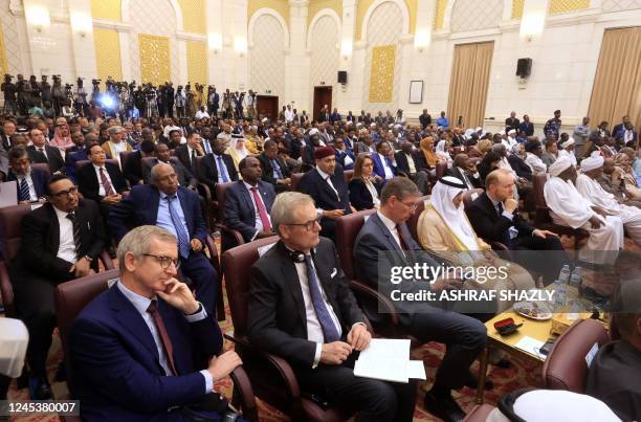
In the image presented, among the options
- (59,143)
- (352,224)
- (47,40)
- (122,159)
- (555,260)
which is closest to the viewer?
(352,224)

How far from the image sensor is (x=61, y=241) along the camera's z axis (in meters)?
2.59

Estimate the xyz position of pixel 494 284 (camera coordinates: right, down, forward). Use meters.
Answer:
(1.17, 0.49, 2.66)

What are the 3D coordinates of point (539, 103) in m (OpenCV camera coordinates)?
(6.42, -3.15, 11.57)

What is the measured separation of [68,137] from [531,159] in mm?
7904

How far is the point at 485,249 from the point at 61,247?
299 cm

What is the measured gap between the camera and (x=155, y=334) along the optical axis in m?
1.50

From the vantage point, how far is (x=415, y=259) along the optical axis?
261 cm

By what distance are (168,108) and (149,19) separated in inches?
133

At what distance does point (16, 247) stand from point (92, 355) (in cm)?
174

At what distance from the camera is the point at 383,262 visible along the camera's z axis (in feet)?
7.71

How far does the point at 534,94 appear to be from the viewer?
11617 millimetres

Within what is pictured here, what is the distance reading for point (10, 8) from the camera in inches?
441

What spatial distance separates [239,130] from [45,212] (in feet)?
22.0

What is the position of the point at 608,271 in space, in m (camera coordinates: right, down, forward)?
(2.11, 0.45, 2.90)

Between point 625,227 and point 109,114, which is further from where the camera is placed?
point 109,114

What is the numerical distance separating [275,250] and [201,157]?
12.1 feet

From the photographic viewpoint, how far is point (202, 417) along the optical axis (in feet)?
4.90

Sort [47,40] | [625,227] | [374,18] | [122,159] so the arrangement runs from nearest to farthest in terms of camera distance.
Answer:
[625,227] → [122,159] → [47,40] → [374,18]

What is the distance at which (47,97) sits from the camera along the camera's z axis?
35.6 feet

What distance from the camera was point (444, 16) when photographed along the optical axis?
13383mm

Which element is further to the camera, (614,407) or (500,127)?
(500,127)
